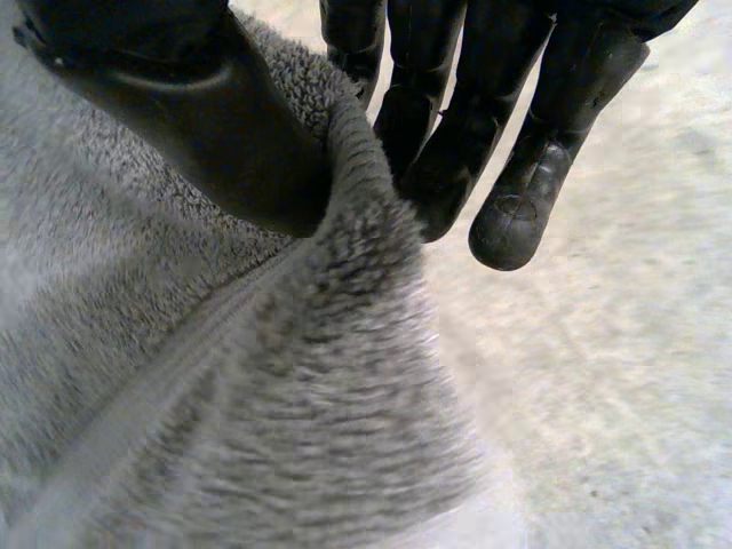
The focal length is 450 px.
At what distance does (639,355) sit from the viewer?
1.982ft

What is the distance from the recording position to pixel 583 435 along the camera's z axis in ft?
2.104

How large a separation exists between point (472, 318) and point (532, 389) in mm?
134

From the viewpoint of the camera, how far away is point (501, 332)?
67.8cm

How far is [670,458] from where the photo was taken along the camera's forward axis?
0.599 metres

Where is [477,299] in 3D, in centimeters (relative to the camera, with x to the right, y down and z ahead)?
(17.6, 4.3, 68.8)

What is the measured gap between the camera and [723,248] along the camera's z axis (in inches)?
21.98

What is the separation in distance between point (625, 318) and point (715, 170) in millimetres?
213

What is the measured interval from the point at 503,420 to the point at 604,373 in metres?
0.161

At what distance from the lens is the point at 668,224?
579 millimetres

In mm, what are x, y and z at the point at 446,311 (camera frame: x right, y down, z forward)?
(133, 64, 709)

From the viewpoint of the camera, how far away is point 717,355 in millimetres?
569

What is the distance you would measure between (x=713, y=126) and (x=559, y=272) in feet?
0.830

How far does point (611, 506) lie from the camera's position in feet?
2.078

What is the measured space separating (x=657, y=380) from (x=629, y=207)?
0.769 feet

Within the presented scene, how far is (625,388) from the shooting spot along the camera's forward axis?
2.019ft

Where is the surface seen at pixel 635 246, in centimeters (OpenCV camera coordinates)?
(36.5, -3.2, 59.7)

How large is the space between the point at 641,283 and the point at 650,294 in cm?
1.9
